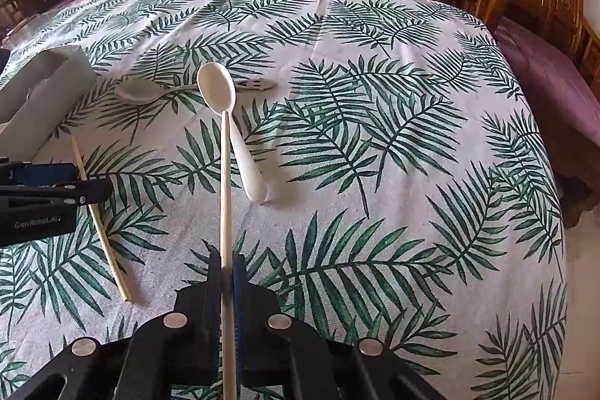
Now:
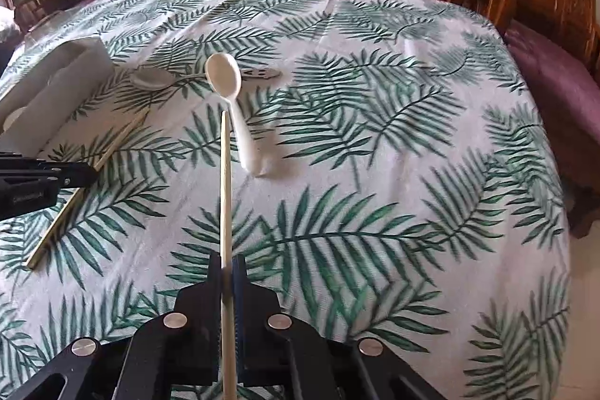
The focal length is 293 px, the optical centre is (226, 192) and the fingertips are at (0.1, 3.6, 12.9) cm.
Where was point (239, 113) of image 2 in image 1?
[236, 131]
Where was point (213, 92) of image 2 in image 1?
[206, 106]
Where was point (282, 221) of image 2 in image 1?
[291, 252]
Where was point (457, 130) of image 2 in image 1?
[460, 143]
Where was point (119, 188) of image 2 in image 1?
[112, 218]
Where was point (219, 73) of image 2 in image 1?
[212, 85]
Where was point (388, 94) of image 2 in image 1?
[390, 106]
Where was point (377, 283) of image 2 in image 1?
[390, 312]
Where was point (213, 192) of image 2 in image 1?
[215, 222]
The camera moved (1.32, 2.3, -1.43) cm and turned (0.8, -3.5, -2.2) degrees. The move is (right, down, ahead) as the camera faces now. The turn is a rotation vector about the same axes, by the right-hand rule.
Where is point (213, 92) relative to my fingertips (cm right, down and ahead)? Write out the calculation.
In image 1: (206, 106)
Lens distortion: too large to triangulate
Estimated depth ~ 28.0 cm
Right of the camera ~ -1.3 cm
Down from the camera ~ -10.0 cm
Offset = (right, down, depth) - fingertips = (-1.3, -10.0, 28.0) - (0.1, 3.6, 12.9) = (-1.4, -13.6, 15.1) cm
Would closing now pinch that exact spot? no
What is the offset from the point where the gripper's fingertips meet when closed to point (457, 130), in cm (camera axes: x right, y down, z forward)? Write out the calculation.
In image 1: (460, 143)
Lens distortion: too large to triangulate
Estimated depth ~ 19.5 cm
Right of the camera ~ 20.5 cm
Down from the camera ~ -5.5 cm
Offset = (right, down, depth) - fingertips = (20.5, -5.5, 19.5) - (0.1, 3.6, 12.9) = (20.4, -9.1, 6.6) cm
Would closing now pinch that exact spot? no
